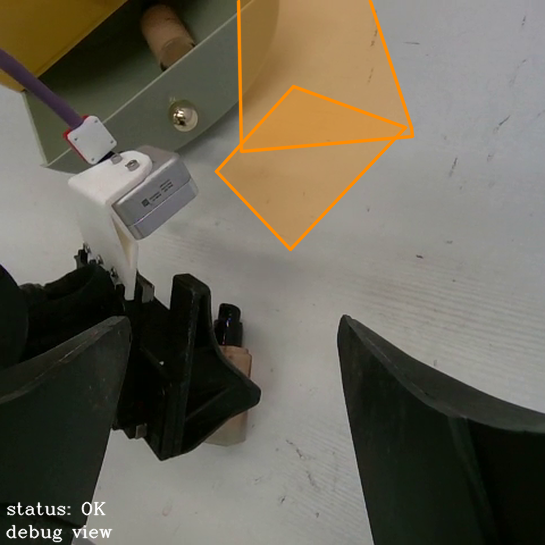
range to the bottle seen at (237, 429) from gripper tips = 0.192 metres
